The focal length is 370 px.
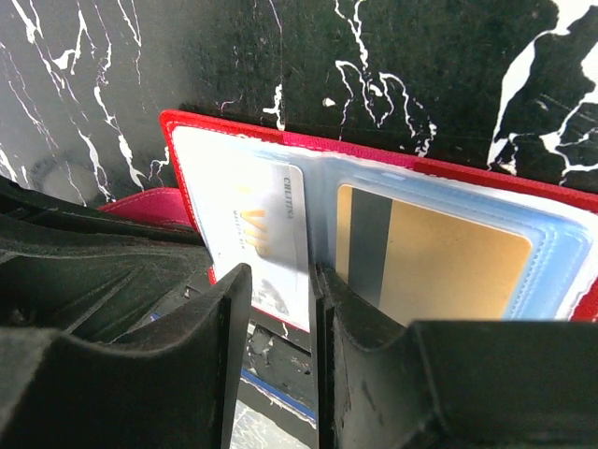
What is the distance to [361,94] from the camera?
10.3cm

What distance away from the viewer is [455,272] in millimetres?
110

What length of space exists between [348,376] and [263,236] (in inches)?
3.80

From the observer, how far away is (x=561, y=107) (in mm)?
80

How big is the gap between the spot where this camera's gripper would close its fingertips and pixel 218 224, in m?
0.038

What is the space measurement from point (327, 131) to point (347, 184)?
0.018m

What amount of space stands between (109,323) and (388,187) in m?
0.134

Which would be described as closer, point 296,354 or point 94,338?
point 94,338

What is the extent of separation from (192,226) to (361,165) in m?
0.102

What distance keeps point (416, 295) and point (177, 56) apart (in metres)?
0.118

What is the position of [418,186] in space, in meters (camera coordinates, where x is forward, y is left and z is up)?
(0.103, -0.033, 0.012)

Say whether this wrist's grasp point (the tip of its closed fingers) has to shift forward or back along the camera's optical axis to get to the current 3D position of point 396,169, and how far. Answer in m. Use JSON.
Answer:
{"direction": "back", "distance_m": 0.044}

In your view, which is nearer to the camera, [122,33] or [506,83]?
[506,83]

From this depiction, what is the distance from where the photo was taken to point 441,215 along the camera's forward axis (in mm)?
103

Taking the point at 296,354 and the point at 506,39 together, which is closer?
the point at 506,39

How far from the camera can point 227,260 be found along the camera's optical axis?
0.584 ft

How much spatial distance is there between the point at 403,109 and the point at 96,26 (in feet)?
0.416

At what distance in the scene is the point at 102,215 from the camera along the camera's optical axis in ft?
0.516

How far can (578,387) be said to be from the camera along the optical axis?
3.1 cm

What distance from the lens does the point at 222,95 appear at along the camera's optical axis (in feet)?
0.427

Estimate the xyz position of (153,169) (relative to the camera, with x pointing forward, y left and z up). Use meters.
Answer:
(0.180, 0.072, 0.029)

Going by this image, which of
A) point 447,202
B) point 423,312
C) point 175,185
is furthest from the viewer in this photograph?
point 175,185

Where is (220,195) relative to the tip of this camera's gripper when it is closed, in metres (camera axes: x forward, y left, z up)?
(0.004, 0.025, 0.030)

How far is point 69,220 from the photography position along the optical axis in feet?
0.482

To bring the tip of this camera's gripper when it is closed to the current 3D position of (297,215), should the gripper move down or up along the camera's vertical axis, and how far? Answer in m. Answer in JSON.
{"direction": "up", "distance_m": 0.021}

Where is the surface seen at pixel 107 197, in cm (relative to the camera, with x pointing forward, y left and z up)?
(22.4, 11.7, 1.8)

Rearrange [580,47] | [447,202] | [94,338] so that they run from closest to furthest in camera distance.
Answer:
1. [580,47]
2. [447,202]
3. [94,338]
